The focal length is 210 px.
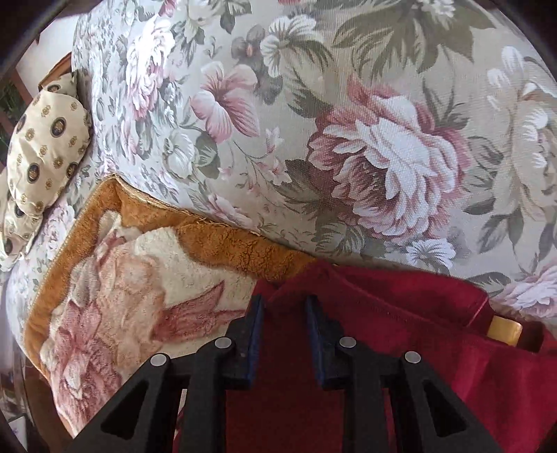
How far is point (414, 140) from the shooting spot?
7.4 cm

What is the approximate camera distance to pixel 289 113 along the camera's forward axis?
0.329ft

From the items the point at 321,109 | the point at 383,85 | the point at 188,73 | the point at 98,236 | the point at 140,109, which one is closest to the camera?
the point at 383,85

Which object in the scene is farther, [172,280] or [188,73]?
[172,280]

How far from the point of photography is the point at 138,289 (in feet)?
0.660

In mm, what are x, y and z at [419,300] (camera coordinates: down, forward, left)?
(32, 109, -86)

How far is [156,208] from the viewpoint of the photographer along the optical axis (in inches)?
11.33

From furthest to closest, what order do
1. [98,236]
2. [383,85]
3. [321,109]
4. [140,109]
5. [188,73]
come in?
[98,236] → [140,109] → [188,73] → [321,109] → [383,85]

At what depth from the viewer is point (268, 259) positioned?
0.179 meters

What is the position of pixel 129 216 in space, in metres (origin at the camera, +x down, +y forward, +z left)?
(-0.054, 0.308, 0.265)

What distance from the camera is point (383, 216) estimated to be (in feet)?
0.357

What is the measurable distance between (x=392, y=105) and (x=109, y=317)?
12.60 inches

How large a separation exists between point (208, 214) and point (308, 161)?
0.498 feet

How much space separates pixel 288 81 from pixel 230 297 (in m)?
0.164

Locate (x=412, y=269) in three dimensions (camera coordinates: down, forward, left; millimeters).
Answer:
(14, 121, -87)

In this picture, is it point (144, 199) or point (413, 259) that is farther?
point (144, 199)

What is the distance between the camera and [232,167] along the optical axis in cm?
15.1

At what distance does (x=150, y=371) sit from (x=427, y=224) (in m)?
0.140

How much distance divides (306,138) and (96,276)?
32.4 cm

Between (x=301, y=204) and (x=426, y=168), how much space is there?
81mm

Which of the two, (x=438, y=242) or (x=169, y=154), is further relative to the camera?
(x=169, y=154)

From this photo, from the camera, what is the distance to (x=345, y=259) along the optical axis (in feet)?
0.508

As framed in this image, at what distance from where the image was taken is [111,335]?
0.174 m
